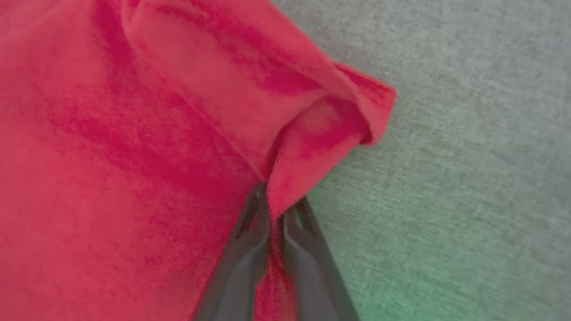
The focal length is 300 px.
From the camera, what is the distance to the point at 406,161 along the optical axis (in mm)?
107

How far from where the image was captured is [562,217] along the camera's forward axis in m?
0.106

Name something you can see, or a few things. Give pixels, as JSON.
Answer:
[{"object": "garment", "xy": [61, 100]}]

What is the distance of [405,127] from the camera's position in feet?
0.350

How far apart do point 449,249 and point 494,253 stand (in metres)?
0.015

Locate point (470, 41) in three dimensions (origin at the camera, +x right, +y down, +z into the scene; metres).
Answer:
(0.065, -0.042, 0.106)

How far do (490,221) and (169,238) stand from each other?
107 millimetres

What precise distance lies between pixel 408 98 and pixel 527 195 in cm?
5.2

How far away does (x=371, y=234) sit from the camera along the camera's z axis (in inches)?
4.21

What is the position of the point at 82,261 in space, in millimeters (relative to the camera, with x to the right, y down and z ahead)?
(-67, 33, 97)

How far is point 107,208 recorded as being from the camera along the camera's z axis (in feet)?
0.314

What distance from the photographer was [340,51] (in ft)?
0.349

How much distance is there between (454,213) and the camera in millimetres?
107

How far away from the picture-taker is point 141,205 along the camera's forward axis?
0.313 feet

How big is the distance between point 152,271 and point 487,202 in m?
0.113
